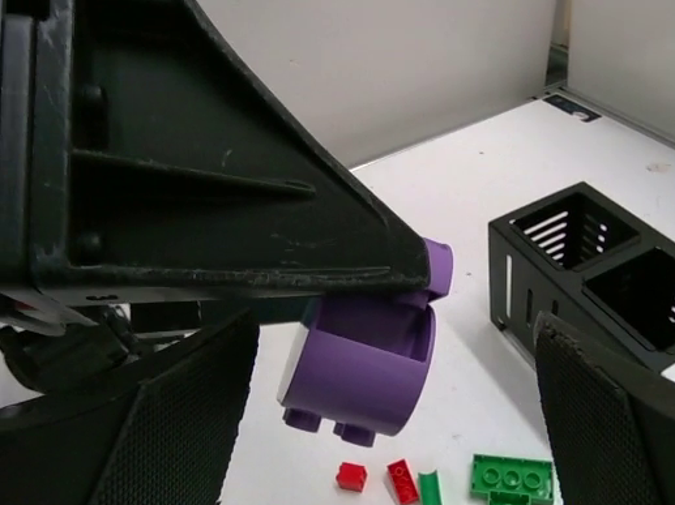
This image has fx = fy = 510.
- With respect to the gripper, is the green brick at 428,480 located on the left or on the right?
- The green brick at 428,480? right.
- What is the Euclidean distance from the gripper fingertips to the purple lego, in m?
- The gap is 0.027 m.
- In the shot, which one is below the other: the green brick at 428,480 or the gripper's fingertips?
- In the shot, the green brick at 428,480 is below the gripper's fingertips.
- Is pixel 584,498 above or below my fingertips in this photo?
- Pixel 584,498 appears below the fingertips in the photo.
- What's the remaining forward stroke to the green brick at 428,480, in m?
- That'd be 0.044 m.
